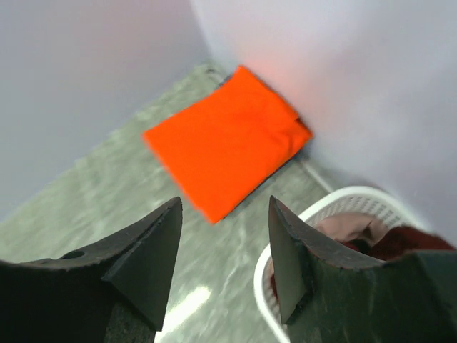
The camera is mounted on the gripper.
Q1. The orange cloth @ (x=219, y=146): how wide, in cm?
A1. That'd be about 22.7 cm.

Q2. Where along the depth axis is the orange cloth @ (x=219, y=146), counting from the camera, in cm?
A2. Roughly 49.1 cm from the viewpoint.

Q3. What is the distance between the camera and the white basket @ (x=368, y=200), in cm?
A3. About 41.1 cm from the camera.

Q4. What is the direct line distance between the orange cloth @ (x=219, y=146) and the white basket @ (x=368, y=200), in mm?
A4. It comes to 252 mm.

